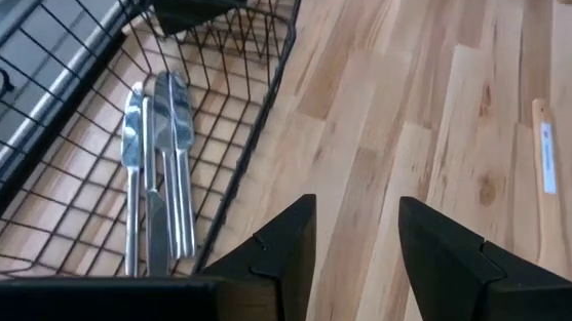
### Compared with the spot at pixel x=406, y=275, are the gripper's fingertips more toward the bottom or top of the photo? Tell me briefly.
The gripper's fingertips are closer to the top edge than the spot at pixel x=406, y=275.

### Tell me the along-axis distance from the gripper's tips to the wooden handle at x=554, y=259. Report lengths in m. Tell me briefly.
Estimated 0.193m.

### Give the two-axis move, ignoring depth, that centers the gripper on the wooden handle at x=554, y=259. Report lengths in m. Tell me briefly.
0.225m to the right and 0.163m down, roughly.

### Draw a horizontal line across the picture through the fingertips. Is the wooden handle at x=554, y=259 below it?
Yes.

